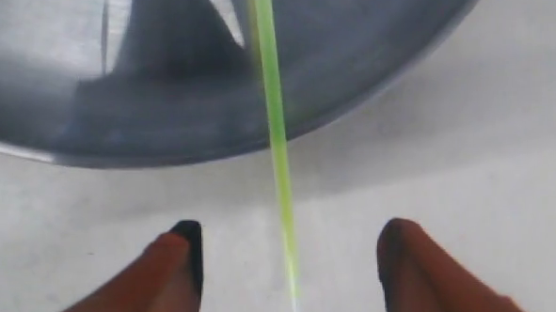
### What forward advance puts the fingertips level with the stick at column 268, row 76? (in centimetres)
Approximately 5.4 cm.

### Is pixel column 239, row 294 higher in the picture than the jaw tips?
No.

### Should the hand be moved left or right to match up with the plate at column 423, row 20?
Right.

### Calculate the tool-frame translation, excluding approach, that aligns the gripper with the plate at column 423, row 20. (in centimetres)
Right: 4.4 cm / up: 5.2 cm.

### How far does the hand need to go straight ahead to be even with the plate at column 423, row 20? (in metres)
Approximately 0.060 m.

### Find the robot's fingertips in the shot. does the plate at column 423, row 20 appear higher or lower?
Higher.

